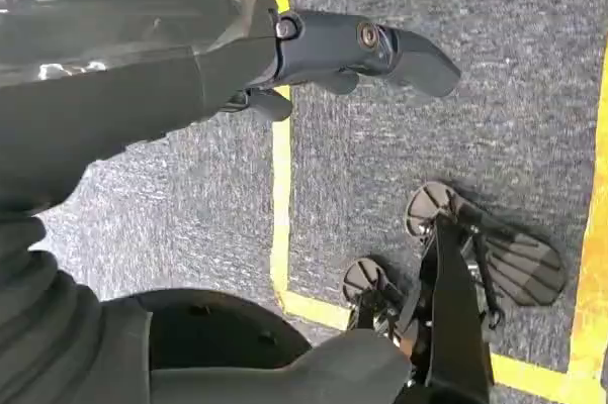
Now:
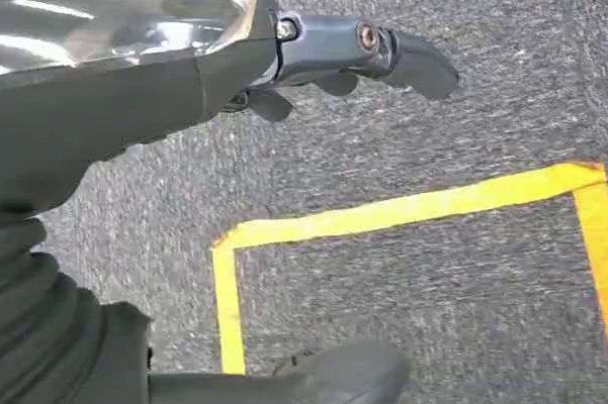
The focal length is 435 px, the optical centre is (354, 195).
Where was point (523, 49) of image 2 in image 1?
out of view
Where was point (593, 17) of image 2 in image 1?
out of view
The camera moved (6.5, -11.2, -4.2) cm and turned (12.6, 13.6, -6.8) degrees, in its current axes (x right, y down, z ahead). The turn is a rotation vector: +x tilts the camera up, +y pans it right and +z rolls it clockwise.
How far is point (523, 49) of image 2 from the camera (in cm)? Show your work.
Same point in image 1: out of view, so can't triangulate
Estimated depth ≈ 49.1 cm
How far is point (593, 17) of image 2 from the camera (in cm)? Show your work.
Same point in image 1: out of view, so can't triangulate
Estimated depth ≈ 46.9 cm
